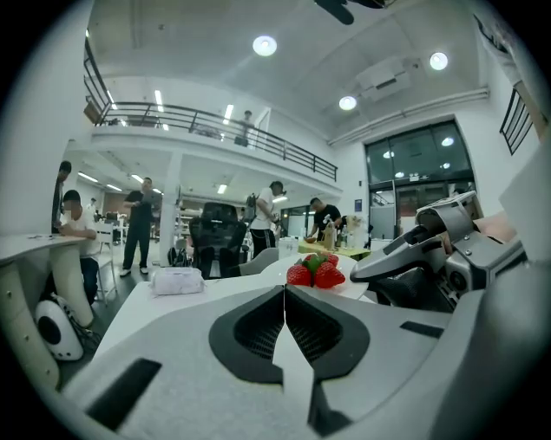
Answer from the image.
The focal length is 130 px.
Seen from the camera, pixel column 357, row 122 lies at a depth of 4.02 m.
The distance from the camera to pixel column 232, row 157 comes out to 2.85 m.
The distance between the lens and pixel column 345, row 125 is 4.48 m.
The distance separating pixel column 345, row 125 and pixel column 357, row 161 is roughly 1.80 m.
From the camera's viewpoint, the farther of pixel column 243, row 105 and pixel column 251, row 143 is pixel column 243, row 105.
The camera is separated from pixel column 357, row 161 by 4.39 m.
